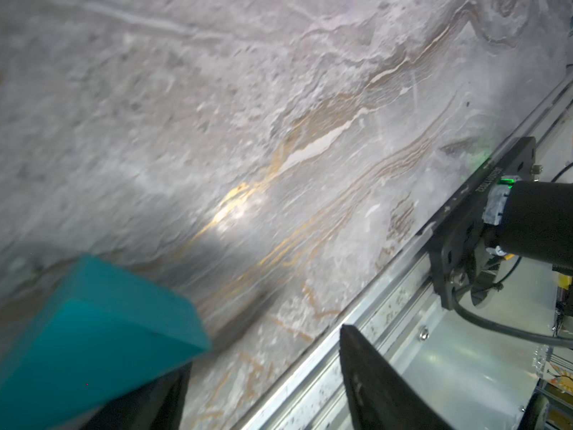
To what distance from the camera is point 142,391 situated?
64mm

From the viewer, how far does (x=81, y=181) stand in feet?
0.218

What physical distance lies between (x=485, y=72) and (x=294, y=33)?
0.635ft

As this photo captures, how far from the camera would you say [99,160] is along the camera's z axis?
6.8 cm

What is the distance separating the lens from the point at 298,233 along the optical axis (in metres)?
0.120

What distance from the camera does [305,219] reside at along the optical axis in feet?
0.396

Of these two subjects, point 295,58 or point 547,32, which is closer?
point 295,58

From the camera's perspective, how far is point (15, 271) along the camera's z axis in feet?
0.203

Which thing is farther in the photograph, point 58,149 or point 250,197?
point 250,197

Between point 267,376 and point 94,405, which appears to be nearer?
point 94,405

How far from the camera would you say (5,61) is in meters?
0.053

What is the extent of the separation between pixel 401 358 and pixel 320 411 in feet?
0.276

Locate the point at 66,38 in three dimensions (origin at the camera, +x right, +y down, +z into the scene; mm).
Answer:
(-60, -45, 58)

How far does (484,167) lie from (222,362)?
0.870ft

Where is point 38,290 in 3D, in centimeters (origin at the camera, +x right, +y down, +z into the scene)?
(-7.3, 2.1, 6.6)

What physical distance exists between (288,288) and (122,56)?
0.109 m

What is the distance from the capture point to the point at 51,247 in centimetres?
6.5

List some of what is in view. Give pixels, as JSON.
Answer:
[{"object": "teal block", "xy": [87, 335]}]
